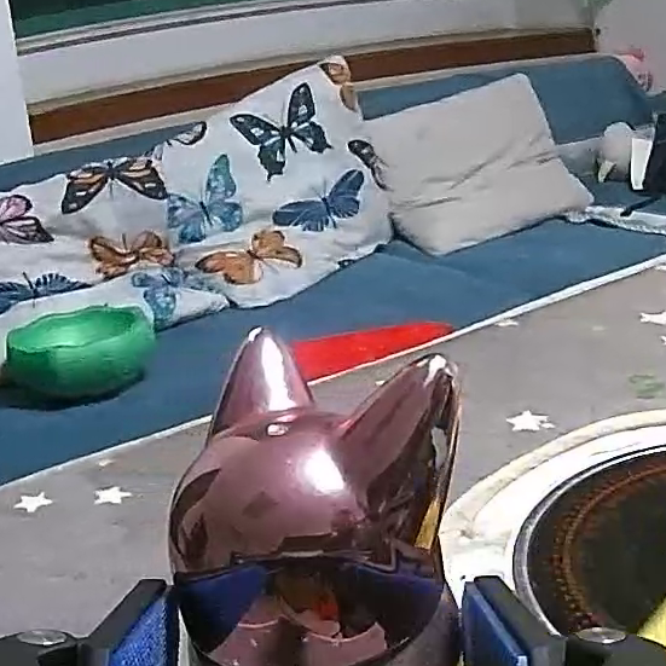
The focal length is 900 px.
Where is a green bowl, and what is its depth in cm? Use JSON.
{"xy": [79, 353], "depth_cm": 141.8}
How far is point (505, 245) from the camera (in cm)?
203.0
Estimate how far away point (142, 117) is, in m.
2.282
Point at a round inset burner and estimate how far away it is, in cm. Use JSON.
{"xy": [656, 534], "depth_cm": 42.9}
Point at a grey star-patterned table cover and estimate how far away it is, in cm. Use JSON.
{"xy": [560, 365], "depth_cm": 62.3}
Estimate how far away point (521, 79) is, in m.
2.325
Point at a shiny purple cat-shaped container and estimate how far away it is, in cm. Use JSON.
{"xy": [318, 534], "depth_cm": 13.1}
